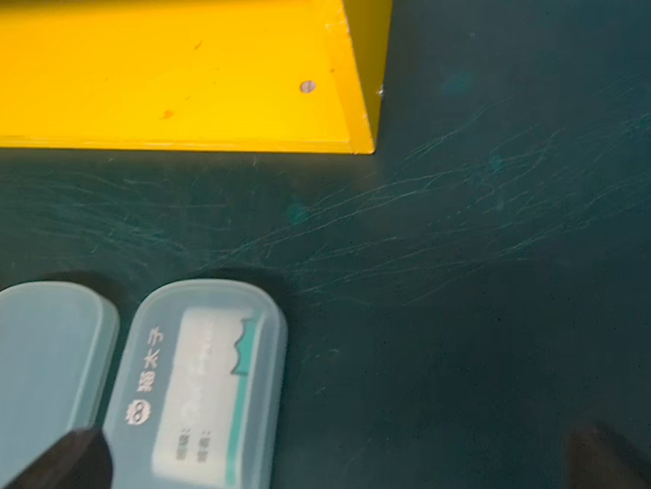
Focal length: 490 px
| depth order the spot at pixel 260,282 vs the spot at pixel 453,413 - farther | spot at pixel 260,282 |
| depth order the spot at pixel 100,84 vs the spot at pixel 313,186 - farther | spot at pixel 100,84 |
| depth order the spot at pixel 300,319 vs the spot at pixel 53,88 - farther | spot at pixel 53,88 |
